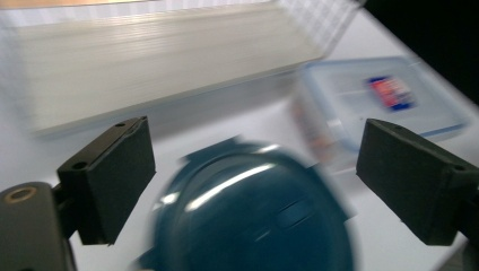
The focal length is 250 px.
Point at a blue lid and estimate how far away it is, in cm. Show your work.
Location: (252, 217)
Endpoints: (162, 205), (339, 205)
Size in the image = 339 - 162 = 177 px
Real size ≈ 13.4 cm
Distance from the camera = focal length · real size / size in the image = 250 · 13.4 / 177 = 18.9 cm
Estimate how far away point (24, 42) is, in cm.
27.5
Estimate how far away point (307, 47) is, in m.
0.393
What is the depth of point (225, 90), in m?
0.325
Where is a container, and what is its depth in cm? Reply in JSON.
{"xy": [341, 97], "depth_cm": 26.3}
